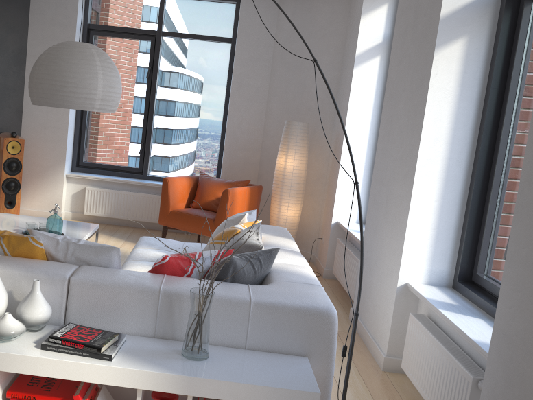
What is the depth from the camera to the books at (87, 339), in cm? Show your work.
Edges: (54, 331), (112, 344)
Real size parallel to the image plane ≈ 25.1 cm
Apparent size = sqrt((112 - 54)^2 + (344 - 331)^2) = 59 px
Focal length ≈ 610 px
Depth = focal length * real size / apparent size = 610 * 25.1 / 59 = 259.5 cm
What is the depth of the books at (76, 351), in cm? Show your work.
Edges: (40, 348), (124, 343)
Real size parallel to the image plane ≈ 35.6 cm
Apparent size = sqrt((124 - 40)^2 + (348 - 343)^2) = 84 px
Depth = focal length * real size / apparent size = 610 * 35.6 / 84 = 258.5 cm
